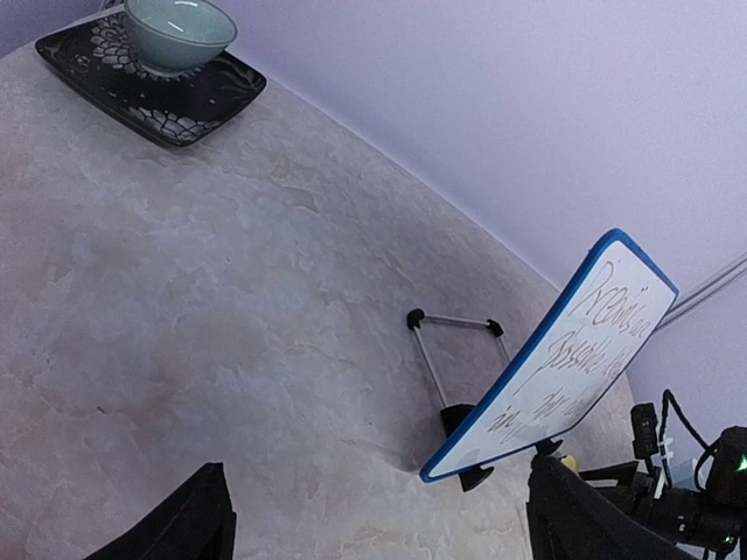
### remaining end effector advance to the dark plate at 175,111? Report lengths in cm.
about 29.2 centimetres

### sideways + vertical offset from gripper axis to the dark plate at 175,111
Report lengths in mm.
left by 178 millimetres, up by 83 millimetres

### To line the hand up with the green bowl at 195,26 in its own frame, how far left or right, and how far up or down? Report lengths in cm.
left by 18.4 centimetres, up by 17.3 centimetres

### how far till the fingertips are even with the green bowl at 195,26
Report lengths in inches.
about 14.2 inches

